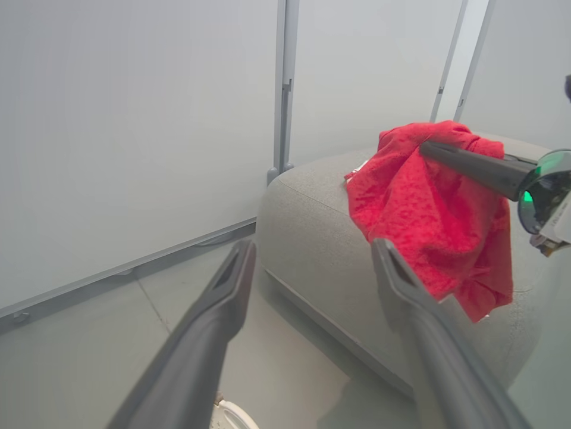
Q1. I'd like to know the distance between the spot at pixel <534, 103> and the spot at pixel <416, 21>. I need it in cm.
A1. 60.1 centimeters.

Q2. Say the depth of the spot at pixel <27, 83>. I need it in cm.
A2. 49.3 centimeters.

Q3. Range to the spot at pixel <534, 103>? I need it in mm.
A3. 1073 millimeters.

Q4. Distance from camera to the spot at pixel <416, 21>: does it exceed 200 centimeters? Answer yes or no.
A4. No.

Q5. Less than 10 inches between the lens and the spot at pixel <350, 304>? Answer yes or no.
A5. No.

